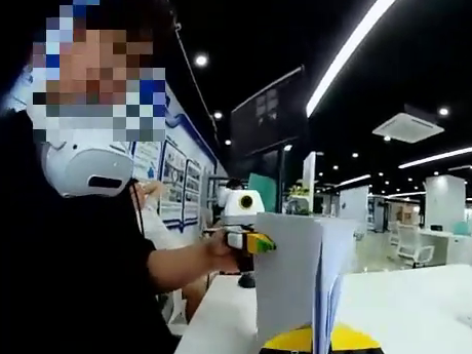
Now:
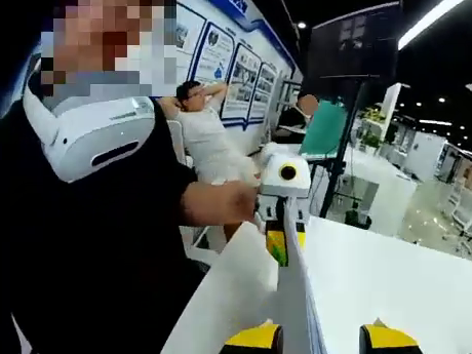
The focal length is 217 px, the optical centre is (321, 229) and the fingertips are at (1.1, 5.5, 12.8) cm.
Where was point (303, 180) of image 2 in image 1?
[260, 205]
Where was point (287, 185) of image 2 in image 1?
[248, 213]
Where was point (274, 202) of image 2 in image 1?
[239, 231]
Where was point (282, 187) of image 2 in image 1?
[243, 215]
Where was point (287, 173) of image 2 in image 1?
[246, 202]
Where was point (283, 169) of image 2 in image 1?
[242, 199]
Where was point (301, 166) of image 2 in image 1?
[255, 195]
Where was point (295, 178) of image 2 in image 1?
[252, 204]
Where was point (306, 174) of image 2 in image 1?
[261, 202]
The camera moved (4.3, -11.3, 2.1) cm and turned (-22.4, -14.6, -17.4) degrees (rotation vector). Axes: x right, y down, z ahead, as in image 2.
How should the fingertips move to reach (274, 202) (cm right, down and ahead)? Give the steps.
Match in image 1: (239, 231)
Lens distortion: small
With the camera's turn undone = (239, 231) rotated by (22.4, 14.6, 17.4) degrees = (309, 127)
Shift in y = 127 - 202 = -75 px
Pixels from centre = 127 - 229 = -102 px
Depth = (focal length · move down - pixels from centre · move ahead) / shift = (217 · (-11.3) - (-102) · 2.1) / (-75) = (-2452.1 - (-214.2)) / (-75) = -2237.9 / (-75) = 29.8 cm
Right of the camera = (x - centre x) · depth / focal length = (274 - 321) · 29.8 / 217 = -6.5 cm
Down from the camera = (y - centre y) · depth / focal length = (202 - 229) · 29.8 / 217 = -3.7 cm
From the fingertips = (right, down, depth) - fingertips = (-6.5, -3.7, 29.8) - (1.1, 5.5, 12.8) = (-7.6, -9.2, 17.0) cm
Between the fingers? no
